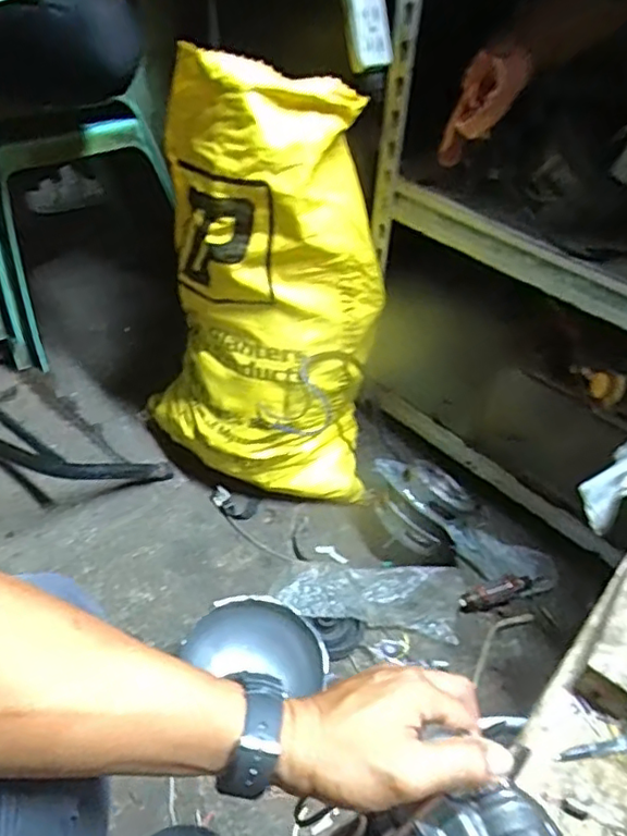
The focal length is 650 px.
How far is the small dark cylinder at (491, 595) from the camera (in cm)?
89.6
